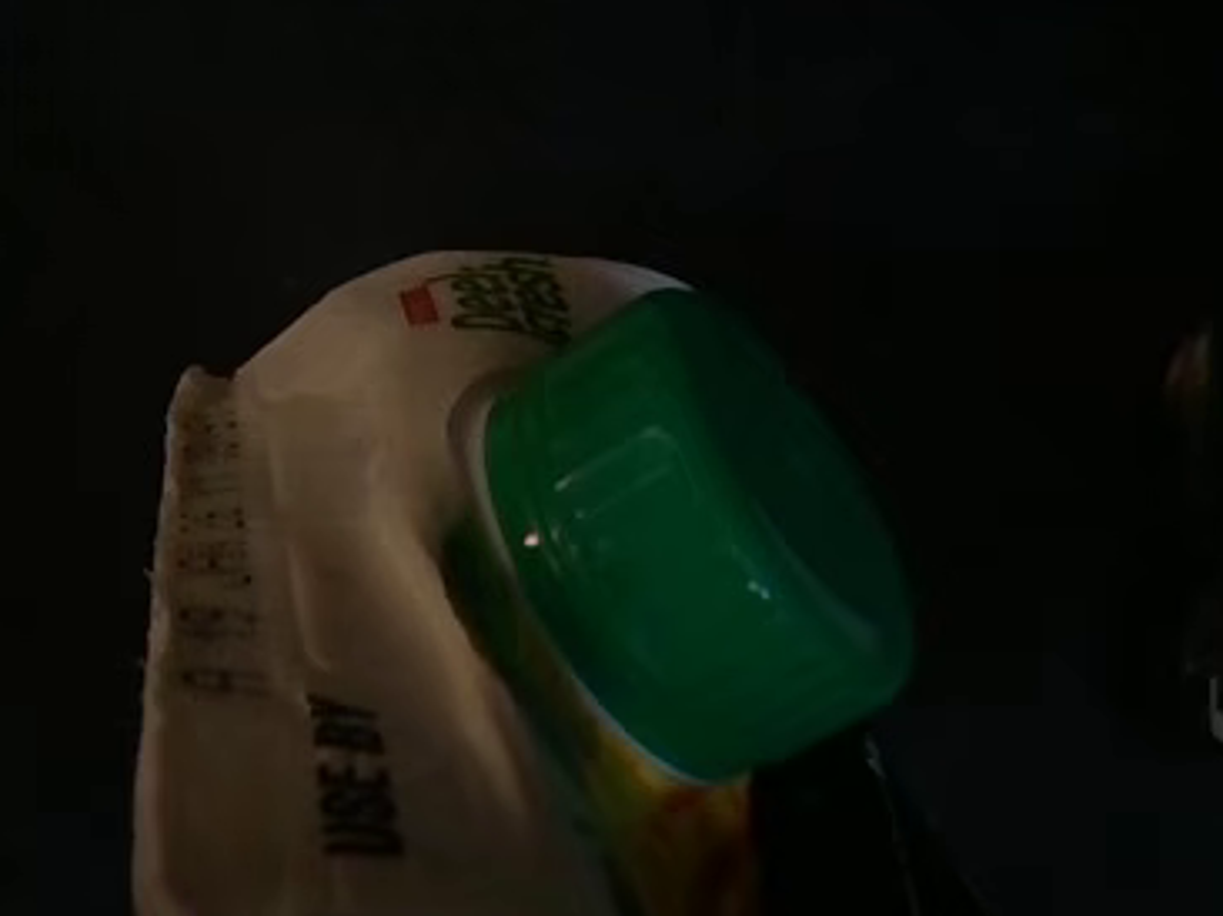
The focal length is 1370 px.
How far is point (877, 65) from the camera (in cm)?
38.7
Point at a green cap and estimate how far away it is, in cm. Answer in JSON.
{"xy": [693, 529], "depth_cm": 6.4}
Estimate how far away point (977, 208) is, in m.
0.395
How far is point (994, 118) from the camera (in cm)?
39.0
